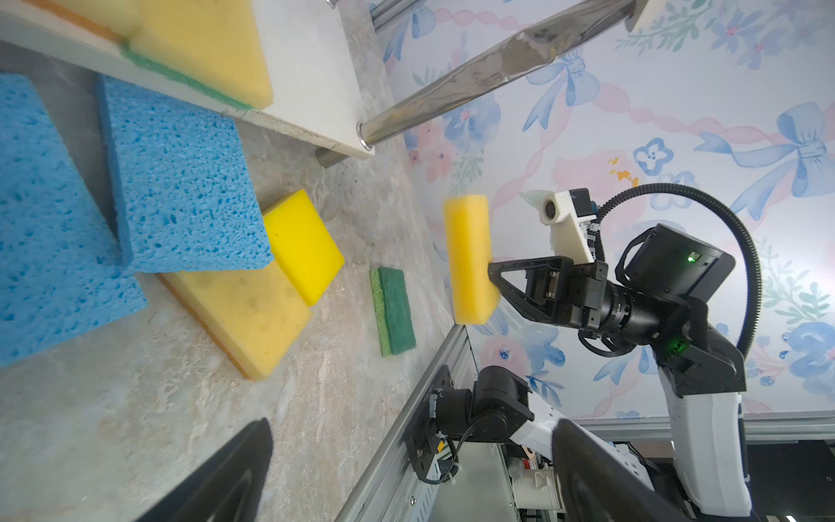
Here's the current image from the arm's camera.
Question: So how far away from us is the orange-yellow sponge at pixel [465, 211] in this picture? I need it in centimeters. A rough figure will do. Return JSON.
Answer: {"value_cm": 27}

Question: Relative to my fingertips, how far to the side is the metal post at pixel [561, 33]? I need it in centimeters. A rough figure will do. Return JSON. Use signs: + is right.
Answer: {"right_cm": 14}

Question: What's the z-distance of the green sponge at pixel [392, 312] from the camera? I need it in centimeters. A rough figure will do. Return JSON.
Answer: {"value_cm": 41}

Question: You're looking through the wrist camera. How would you move to aim straight at the orange-yellow sponge at pixel [465, 211]? I need it in centimeters. A rough figure will do. Return JSON. Use signs: + is right and down.
Answer: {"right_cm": 5, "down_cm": -1}

Question: In order to align with the green sponge at pixel [392, 312], should the arm translate left or right? Return JSON.
Answer: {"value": "left"}

Question: Forward distance along the approach axis, fingertips to the metal post at pixel [561, 33]? I need it in centimeters. A rough figure will do. Return JSON.
Answer: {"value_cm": 25}

Question: Relative to the claw's center line in the wrist camera, how far up or down is the metal post at pixel [561, 33]? I need it in centimeters. A rough figure will do. Return JSON. Use signs: + is down.
Answer: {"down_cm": -15}

